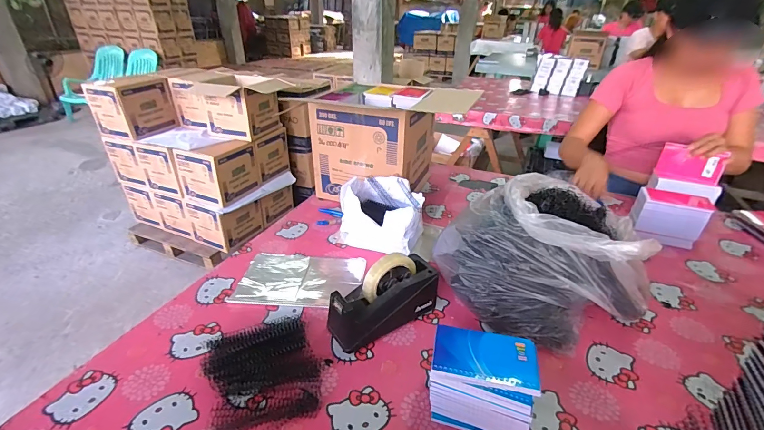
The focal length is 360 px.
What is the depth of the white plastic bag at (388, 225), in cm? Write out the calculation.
Edges: (339, 200), (425, 200)
Actual size: about 21.2 cm
Size in pixels = 425 - 339 = 86 px
Depth = focal length * actual size / size in pixels = 360 * 21.2 / 86 = 88.7 cm
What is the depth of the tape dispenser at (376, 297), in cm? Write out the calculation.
Edges: (327, 328), (435, 269)
Actual size: about 22.0 cm
Size in pixels = sqrt((435 - 327)^2 + (328 - 269)^2) = 123 px
Depth = focal length * actual size / size in pixels = 360 * 22.0 / 123 = 64.4 cm
